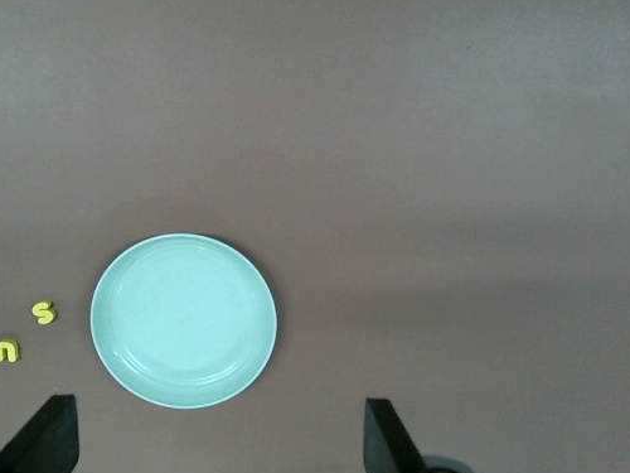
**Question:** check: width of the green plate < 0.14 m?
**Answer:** No

